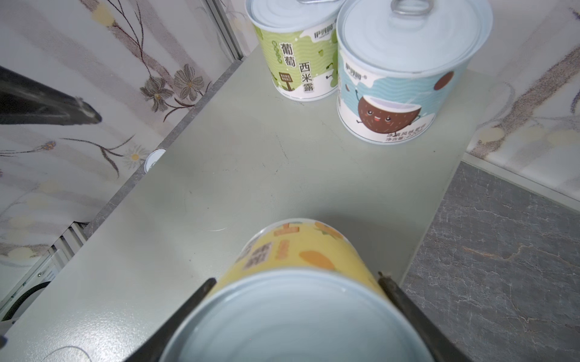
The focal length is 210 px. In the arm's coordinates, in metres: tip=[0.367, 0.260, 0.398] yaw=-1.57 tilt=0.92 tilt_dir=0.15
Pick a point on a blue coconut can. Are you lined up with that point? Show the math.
Blue coconut can: pixel (392, 78)
Where the gripper would land, going straight down: (307, 287)
Error right in the image ≈ 0.053 m
Error up in the image ≈ 0.089 m
Image right, in the arm's axes = (cos(yaw), sin(yaw)) = (cos(-1.57), sin(-1.57)) = (0.001, -1.000)
Image up, in the arm's axes = (-sin(yaw), cos(yaw)) = (1.000, 0.001)
Move = error right * image right + error up * image up = 0.053 * (0.001, -1.000) + 0.089 * (1.000, 0.001) = (0.089, -0.053) m
Goal = tip + move = (0.367, 0.260) + (0.089, -0.053) = (0.456, 0.207) m
Distance to move = sqrt(0.089^2 + (-0.053)^2) = 0.104 m
Lined up (within 0.02 m)? 0.104 >= 0.02, so no
